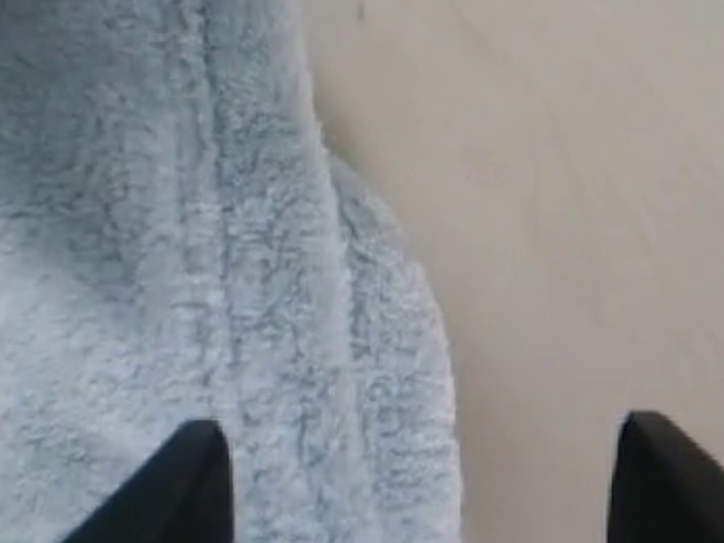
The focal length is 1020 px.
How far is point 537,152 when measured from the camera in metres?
0.179

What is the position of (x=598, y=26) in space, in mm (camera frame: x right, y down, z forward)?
(41, -43, 176)

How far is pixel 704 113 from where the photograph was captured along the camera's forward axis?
169 millimetres

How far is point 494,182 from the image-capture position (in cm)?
18.2

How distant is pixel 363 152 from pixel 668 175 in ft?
0.186

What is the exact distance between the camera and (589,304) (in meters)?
0.174

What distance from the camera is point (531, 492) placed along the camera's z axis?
0.176 meters

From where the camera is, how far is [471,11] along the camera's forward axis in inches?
7.29

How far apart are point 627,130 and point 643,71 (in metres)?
0.010

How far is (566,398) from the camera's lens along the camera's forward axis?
6.87 inches

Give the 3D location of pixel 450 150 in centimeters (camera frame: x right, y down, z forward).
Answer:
(1.6, -2.2, 18.5)

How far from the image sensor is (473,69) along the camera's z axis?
7.25 inches

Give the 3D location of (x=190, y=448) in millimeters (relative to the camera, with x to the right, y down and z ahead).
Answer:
(-17, 18, 108)

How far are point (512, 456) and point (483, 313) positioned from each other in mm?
25

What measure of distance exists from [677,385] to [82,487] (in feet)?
0.322

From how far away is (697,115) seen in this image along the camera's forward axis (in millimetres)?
169
